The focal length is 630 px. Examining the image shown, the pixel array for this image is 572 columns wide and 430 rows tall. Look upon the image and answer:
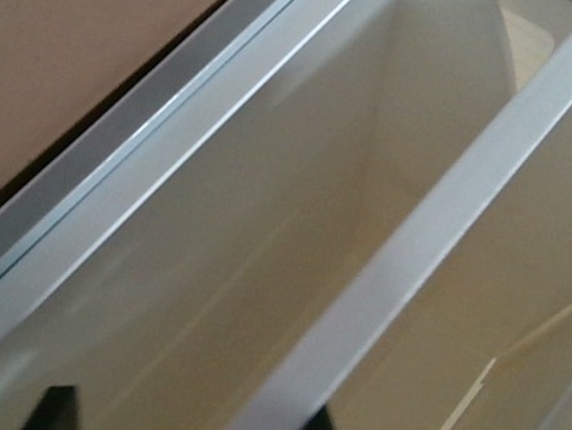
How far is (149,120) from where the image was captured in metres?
0.156

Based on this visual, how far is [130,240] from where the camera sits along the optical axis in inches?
7.03

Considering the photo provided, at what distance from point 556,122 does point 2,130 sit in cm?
14.2

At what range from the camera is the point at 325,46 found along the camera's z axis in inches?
7.80

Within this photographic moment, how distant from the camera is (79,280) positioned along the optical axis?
0.548ft

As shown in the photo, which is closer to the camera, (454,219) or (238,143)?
(454,219)

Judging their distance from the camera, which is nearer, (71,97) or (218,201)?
(71,97)

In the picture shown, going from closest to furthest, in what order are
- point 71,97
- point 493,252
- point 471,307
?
1. point 71,97
2. point 493,252
3. point 471,307

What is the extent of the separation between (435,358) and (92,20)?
0.360 m

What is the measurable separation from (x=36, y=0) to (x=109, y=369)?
13.4 cm

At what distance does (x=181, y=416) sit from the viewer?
0.306 metres

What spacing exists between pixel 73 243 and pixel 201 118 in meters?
0.045

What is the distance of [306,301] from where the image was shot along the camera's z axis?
0.371 m

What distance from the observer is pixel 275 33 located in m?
0.171

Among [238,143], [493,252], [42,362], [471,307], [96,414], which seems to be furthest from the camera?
[471,307]

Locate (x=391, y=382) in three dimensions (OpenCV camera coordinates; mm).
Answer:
(70, 111, 434)

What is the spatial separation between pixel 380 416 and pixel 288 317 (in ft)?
0.397

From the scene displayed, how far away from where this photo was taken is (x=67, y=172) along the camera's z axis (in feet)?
0.498

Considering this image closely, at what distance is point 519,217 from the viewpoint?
0.949ft

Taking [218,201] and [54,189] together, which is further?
[218,201]

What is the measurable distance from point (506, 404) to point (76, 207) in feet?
0.833

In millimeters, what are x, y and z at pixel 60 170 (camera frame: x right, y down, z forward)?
(-57, -11, 152)

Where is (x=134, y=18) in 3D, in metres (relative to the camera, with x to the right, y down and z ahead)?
(-0.037, -0.048, 0.148)
